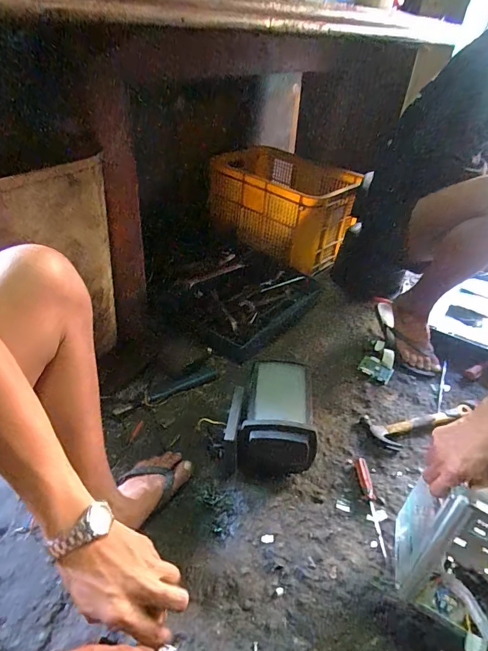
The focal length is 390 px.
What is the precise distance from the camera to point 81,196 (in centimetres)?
73.3

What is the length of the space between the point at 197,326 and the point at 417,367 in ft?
2.035

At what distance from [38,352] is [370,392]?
2.547 ft

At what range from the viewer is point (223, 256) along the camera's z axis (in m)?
1.305

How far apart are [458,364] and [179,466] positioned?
79.6 centimetres

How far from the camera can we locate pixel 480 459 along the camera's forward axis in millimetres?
504

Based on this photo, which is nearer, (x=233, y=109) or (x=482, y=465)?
(x=482, y=465)

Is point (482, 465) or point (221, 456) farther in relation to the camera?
point (221, 456)

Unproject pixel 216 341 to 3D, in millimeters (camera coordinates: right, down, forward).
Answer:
(-76, 46, 1084)

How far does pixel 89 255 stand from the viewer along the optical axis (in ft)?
2.684

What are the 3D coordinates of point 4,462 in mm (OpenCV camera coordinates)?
(-235, 134, 380)

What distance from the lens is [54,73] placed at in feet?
1.848

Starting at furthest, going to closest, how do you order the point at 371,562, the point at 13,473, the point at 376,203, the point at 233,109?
1. the point at 376,203
2. the point at 233,109
3. the point at 371,562
4. the point at 13,473

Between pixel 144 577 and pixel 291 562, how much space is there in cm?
37.2

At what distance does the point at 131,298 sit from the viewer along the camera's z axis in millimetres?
1048

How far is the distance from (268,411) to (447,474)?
32.2 cm

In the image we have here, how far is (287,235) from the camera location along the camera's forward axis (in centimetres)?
133.2

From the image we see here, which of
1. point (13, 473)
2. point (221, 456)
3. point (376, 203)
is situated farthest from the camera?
point (376, 203)

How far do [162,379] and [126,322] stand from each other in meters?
0.190

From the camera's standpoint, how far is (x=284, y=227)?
1.319 m

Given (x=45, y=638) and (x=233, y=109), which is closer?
(x=45, y=638)

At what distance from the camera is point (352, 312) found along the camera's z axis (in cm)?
121.7

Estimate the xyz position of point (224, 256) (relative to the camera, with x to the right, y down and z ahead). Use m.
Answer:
(-0.064, -0.230, 1.289)
